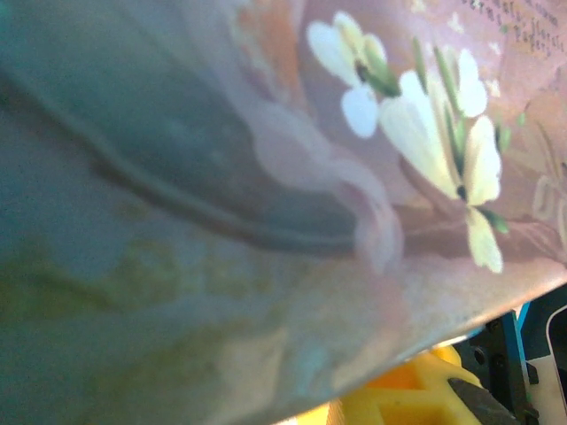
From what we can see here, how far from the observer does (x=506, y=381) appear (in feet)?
0.393

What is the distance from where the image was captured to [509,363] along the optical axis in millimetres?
121

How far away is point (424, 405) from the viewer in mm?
54

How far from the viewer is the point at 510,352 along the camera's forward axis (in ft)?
0.405

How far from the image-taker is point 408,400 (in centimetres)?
5.6

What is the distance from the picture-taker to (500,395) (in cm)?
12.0

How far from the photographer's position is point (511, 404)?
117 mm

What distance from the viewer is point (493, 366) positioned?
0.125 m
